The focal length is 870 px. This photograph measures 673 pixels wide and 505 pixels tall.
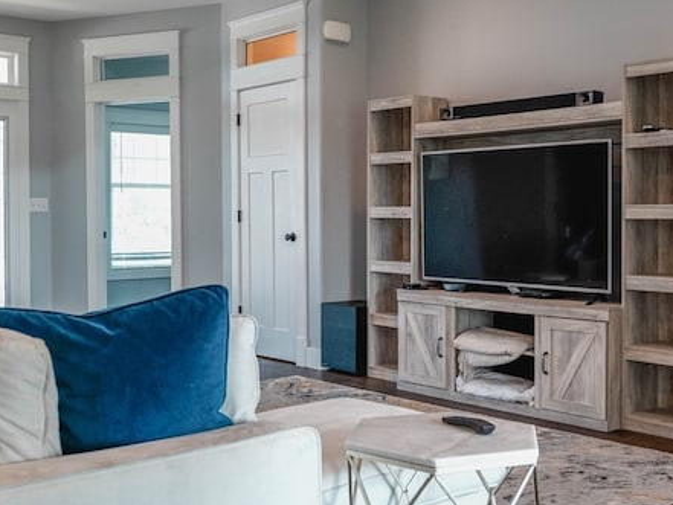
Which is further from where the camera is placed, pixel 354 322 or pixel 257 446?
pixel 354 322

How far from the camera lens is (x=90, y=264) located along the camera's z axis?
24.3 ft

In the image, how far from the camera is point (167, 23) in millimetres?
7088

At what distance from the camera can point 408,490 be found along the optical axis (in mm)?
2316

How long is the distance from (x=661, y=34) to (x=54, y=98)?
5.12 m

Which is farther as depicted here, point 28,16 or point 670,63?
point 28,16

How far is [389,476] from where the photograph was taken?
2275mm

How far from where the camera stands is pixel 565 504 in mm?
3237

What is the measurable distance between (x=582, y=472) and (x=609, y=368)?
32.0 inches

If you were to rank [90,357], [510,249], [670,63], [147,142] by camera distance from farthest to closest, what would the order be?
[147,142], [510,249], [670,63], [90,357]

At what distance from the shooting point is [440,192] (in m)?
5.36

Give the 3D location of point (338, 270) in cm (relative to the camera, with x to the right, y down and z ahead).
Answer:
(1, 13, 613)

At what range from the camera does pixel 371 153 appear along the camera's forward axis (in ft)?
18.6

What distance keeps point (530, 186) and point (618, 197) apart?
469 millimetres

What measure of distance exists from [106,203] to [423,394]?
369cm

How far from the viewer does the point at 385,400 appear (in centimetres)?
500

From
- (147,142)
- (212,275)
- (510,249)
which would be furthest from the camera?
(147,142)

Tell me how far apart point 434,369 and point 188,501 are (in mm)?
3538

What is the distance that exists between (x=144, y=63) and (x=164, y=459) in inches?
255

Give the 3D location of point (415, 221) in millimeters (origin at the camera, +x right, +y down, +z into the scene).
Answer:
(492, -190, 5473)

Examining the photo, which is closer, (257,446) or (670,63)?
(257,446)

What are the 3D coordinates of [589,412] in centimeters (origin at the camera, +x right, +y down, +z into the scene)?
(124, 78, 437)

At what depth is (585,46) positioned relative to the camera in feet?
16.4
